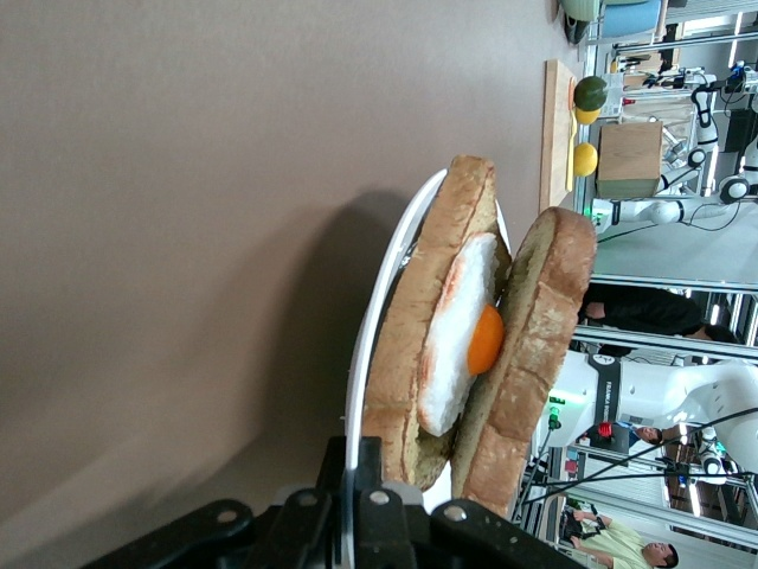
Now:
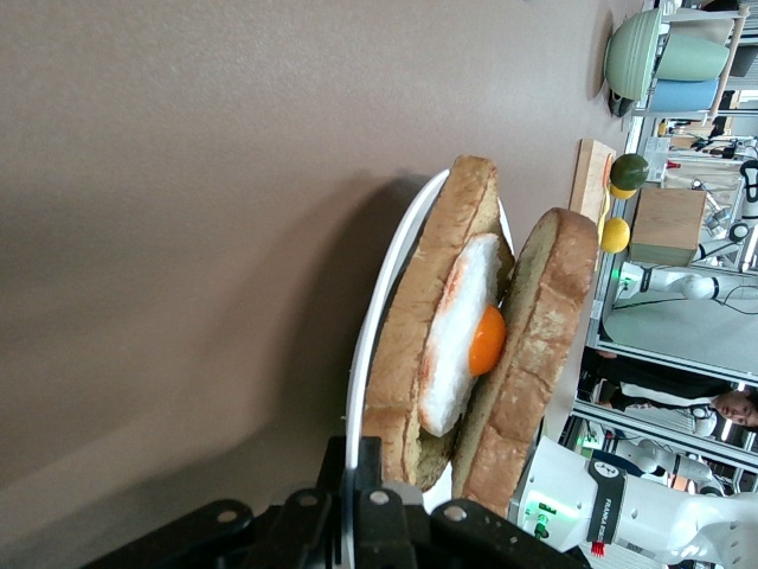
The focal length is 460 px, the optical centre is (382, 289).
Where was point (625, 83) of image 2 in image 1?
[579, 6]
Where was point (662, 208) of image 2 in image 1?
[623, 142]
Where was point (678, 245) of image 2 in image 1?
[642, 177]
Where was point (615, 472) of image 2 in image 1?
[611, 359]
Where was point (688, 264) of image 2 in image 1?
[653, 195]
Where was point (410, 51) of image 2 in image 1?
out of view
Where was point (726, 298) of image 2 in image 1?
[691, 218]
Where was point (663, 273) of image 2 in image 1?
[631, 204]
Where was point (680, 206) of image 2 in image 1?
[639, 139]
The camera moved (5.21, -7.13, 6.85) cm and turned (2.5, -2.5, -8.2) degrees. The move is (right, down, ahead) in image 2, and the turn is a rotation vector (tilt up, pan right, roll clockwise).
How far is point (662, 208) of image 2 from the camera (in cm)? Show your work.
Match in image 1: (623, 142)
Lens distortion: small
Without the rotation = (623, 142) rotated by (-2.5, 2.5, 8.2) degrees = (664, 198)
Parallax in y = 198 − 208 = -10 px
Pixels from centre = 198 − 289 = -91 px
Depth = (focal length × move down − pixels from centre × move ahead) / parallax = (460 × (-7.13) − (-91) × 6.85) / (-10) = (-3279.8 − (-623.35)) / (-10) = -2656.45 / (-10) = 265.6 cm
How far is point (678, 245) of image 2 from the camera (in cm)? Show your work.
Match in image 1: (642, 177)
Lens distortion: small
Without the rotation = (642, 177) rotated by (-2.5, 2.5, 8.2) degrees = (679, 236)
Parallax in y = 236 − 245 = -9 px, too small to triangulate
Estimated depth ≈ 255.1 cm
